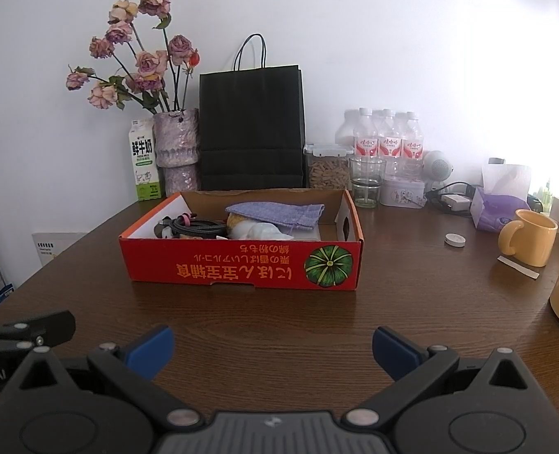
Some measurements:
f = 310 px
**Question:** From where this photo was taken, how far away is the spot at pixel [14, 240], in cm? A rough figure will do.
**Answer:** 114 centimetres from the camera.

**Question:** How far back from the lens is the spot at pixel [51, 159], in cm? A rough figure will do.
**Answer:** Depth: 94 centimetres.

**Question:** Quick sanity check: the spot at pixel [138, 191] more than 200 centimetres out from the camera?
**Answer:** No.

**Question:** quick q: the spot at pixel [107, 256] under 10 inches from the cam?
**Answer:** No.

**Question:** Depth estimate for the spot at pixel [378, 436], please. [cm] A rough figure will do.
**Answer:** Maybe 5 centimetres.

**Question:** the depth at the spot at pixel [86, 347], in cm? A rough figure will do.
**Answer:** 28 centimetres or so.

